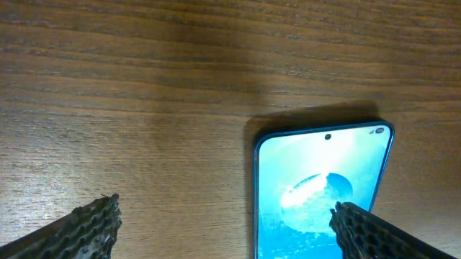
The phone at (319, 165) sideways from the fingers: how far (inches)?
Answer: Maybe 1.9 inches to the right.
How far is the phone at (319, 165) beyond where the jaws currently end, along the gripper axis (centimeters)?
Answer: About 3.3 centimeters.
